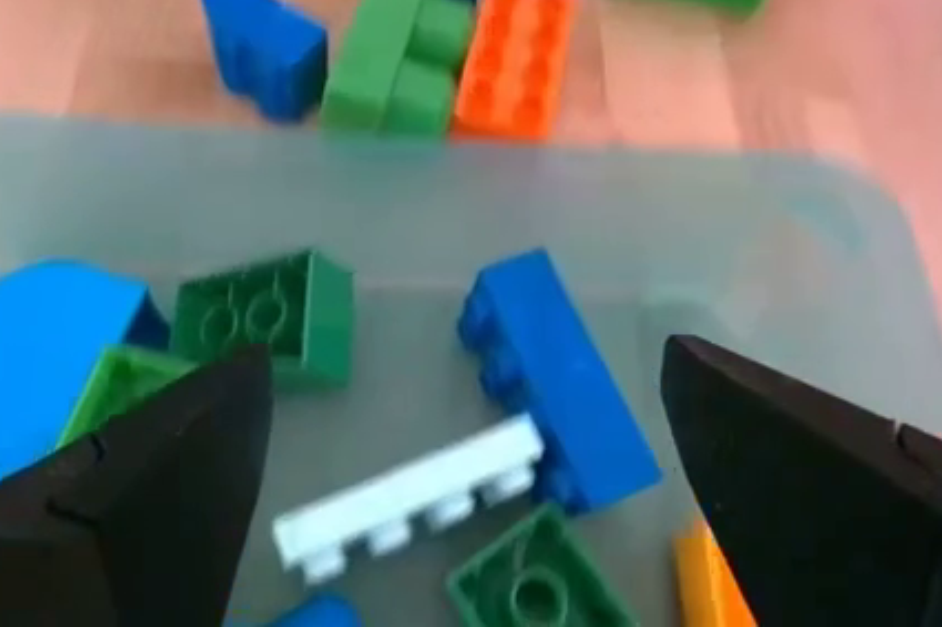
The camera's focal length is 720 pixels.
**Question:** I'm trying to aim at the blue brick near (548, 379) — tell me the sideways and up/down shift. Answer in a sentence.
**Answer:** Lining the jaws up with the blue brick near (548, 379) requires a translation of 0.027 meters right and 0.039 meters down.

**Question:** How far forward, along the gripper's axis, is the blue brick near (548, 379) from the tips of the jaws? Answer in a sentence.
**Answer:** The gripper's remaining advance to be level with the blue brick near (548, 379) is 0.059 meters.

